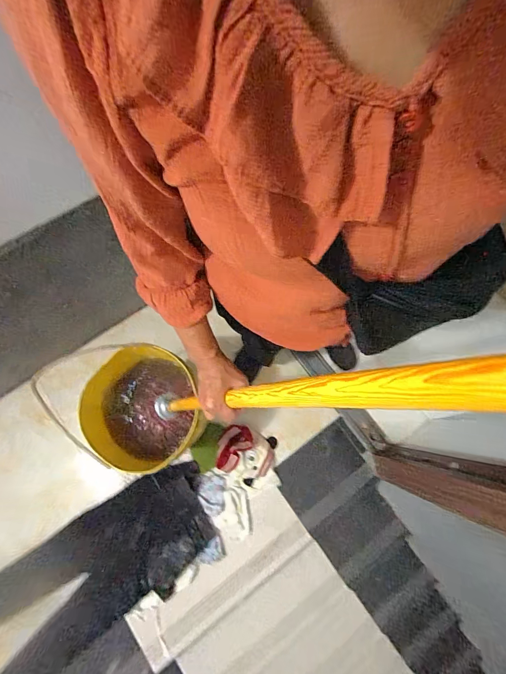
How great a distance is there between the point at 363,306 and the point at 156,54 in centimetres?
28.3

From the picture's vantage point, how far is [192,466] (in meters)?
1.103

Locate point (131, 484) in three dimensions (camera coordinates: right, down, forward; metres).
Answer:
(-0.403, 0.490, 1.078)

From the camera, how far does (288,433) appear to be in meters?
1.138

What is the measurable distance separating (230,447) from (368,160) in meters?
1.012

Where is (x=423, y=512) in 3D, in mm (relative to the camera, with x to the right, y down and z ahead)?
(838, 867, 1596)

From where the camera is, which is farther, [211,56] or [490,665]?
[490,665]

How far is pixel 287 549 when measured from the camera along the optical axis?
107.6 cm

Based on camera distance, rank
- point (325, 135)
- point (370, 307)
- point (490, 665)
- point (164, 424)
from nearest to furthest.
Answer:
point (325, 135) → point (370, 307) → point (164, 424) → point (490, 665)

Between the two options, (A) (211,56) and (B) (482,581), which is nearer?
(A) (211,56)

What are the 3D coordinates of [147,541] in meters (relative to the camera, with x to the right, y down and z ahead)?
(-0.333, 0.646, 1.022)

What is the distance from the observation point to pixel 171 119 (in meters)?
0.164

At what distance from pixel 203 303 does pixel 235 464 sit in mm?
795

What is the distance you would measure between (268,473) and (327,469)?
0.682 ft

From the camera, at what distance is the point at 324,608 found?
121.4cm

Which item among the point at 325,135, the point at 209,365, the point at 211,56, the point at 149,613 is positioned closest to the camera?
the point at 211,56

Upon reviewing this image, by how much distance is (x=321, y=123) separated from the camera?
14.8 cm

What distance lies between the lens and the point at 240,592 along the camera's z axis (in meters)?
1.053

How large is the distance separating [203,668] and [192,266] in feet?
4.252

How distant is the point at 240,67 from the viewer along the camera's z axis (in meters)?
0.125

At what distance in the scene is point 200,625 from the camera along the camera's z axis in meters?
1.008

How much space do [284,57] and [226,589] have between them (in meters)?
1.297

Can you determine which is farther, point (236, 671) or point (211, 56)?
point (236, 671)
